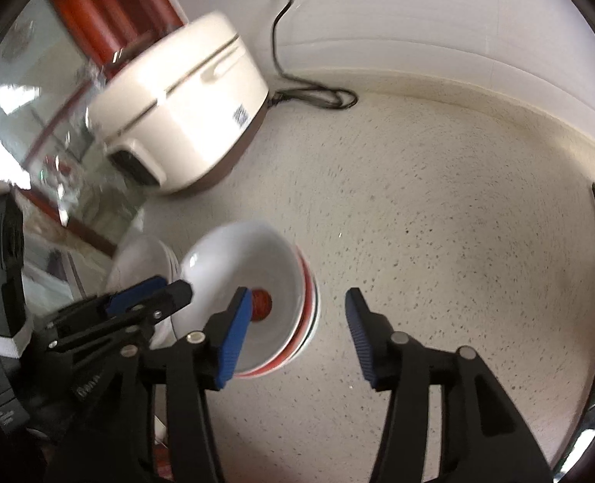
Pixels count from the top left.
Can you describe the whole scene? A black gripper with blue fingertips reaches over a speckled, light-coloured counter towards a stack of white and red bowls with a small reddish-brown thing inside. Behind the bowls is a cream-coloured appliance that looks like a rice cooker, with a dark cord lying near it. Glassy items and a reddish-brown object are blurred at the upper left.
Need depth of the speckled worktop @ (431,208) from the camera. 0.206 metres
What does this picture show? It shows a robot gripper over a counter, close to some stacked bowls and a cream kitchen appliance.
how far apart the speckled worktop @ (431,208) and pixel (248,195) 0.208 metres
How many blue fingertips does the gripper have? Two.
